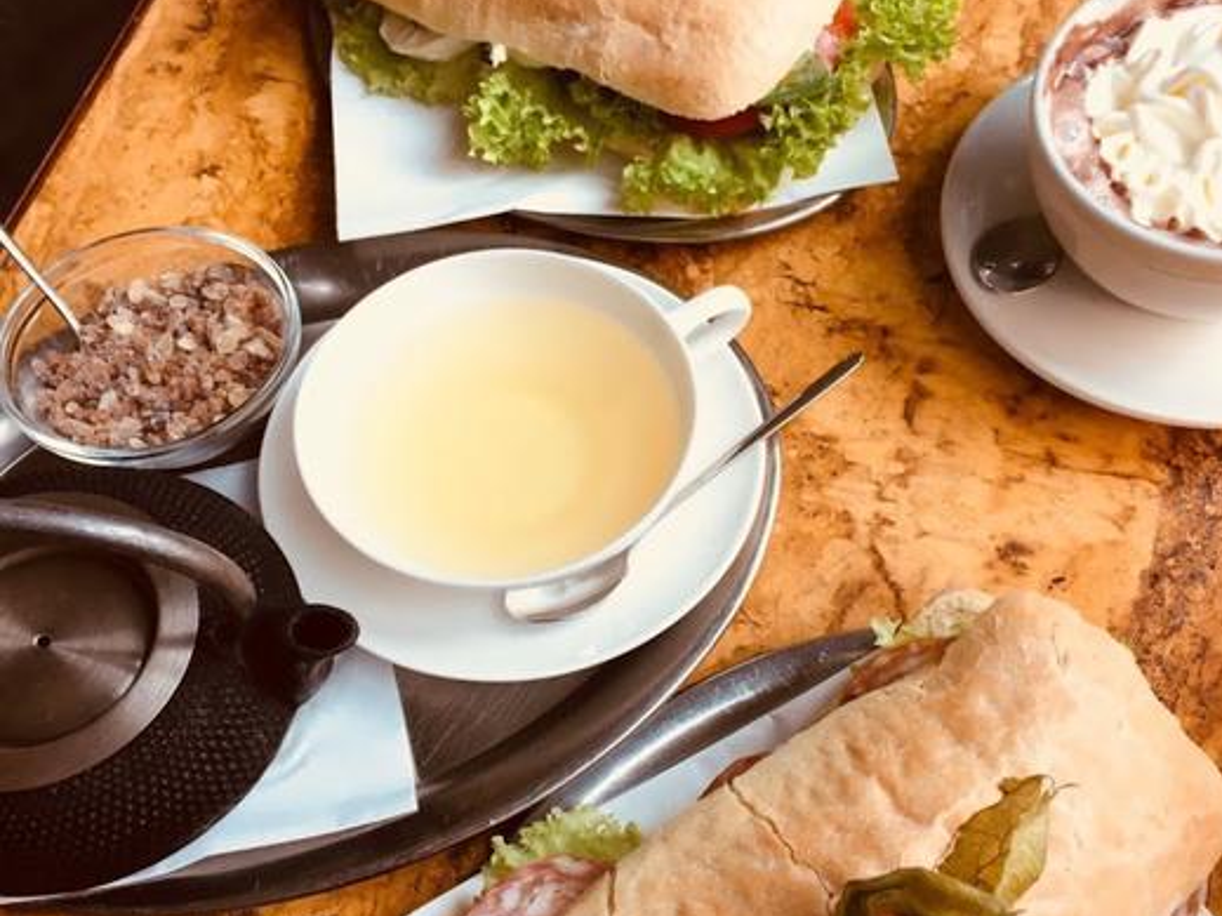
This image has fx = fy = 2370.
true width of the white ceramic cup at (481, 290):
99mm.
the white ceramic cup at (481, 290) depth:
704mm.
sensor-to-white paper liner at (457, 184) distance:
758mm.
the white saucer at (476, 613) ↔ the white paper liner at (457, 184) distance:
163mm.
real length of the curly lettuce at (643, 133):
184mm.
